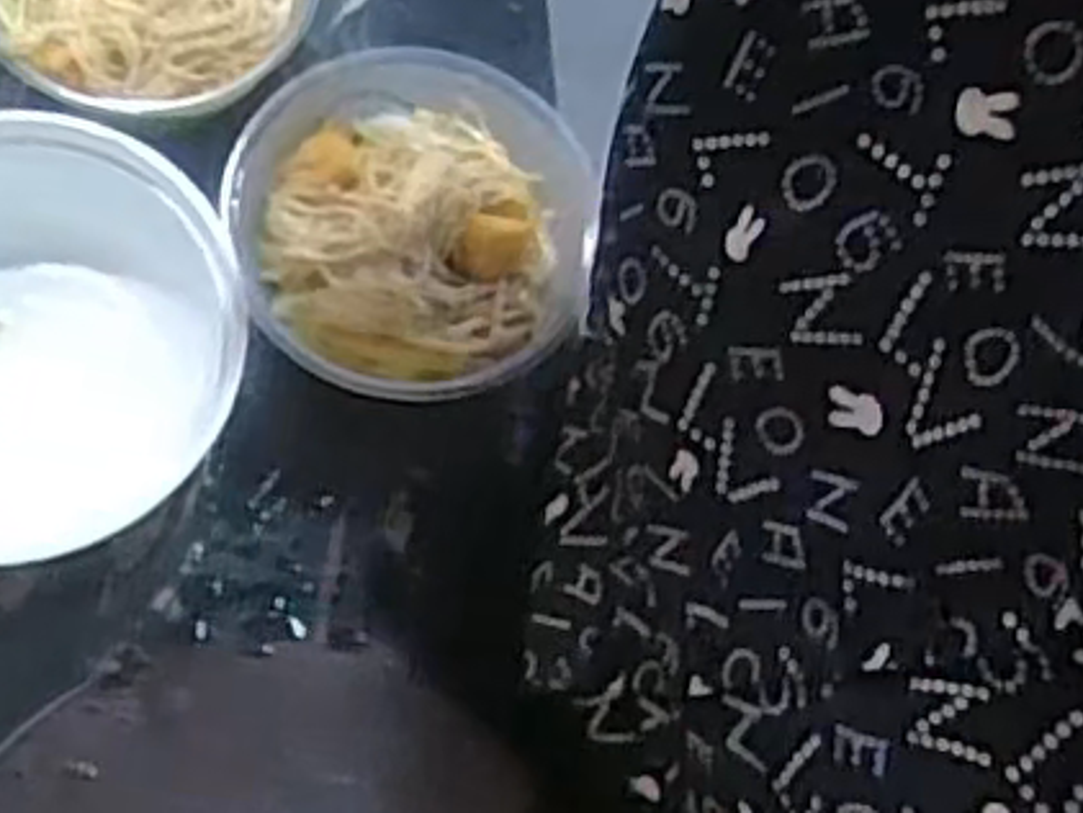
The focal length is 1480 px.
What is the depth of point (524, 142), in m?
0.556
